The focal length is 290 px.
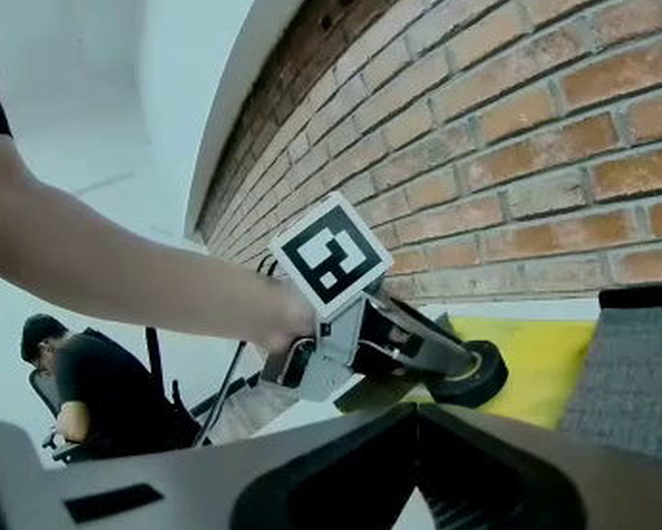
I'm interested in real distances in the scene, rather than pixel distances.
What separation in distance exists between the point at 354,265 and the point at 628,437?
194 mm

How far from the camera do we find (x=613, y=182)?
0.220 meters

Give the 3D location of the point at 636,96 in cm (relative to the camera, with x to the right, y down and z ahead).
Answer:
(30.4, -18.5, 16.5)

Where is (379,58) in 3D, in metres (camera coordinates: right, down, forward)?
(0.064, -0.355, 0.433)

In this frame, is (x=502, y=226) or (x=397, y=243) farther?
(x=397, y=243)

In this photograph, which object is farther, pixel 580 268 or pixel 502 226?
pixel 502 226

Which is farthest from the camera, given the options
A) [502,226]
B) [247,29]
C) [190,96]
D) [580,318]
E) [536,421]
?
[190,96]

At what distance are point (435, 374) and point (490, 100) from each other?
34.9cm

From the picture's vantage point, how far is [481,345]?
23.2cm

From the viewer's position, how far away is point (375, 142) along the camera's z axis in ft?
1.689

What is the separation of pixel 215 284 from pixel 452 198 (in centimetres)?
36.1

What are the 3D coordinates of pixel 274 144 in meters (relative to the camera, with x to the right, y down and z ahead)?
(-0.177, -0.348, 0.843)

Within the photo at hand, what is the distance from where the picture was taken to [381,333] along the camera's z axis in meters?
0.222

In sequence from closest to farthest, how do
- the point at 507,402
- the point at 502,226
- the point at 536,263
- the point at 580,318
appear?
the point at 507,402, the point at 580,318, the point at 536,263, the point at 502,226

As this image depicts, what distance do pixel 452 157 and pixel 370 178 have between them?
201 millimetres

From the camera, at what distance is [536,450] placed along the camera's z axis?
0.058 metres

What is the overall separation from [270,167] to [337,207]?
78.7 cm

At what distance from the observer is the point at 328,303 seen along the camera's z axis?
0.197 meters

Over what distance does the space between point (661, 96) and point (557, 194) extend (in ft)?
0.559

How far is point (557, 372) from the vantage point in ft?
0.694

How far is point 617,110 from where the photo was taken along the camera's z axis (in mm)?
188

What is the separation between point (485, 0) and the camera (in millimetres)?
257

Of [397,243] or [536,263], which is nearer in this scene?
[536,263]
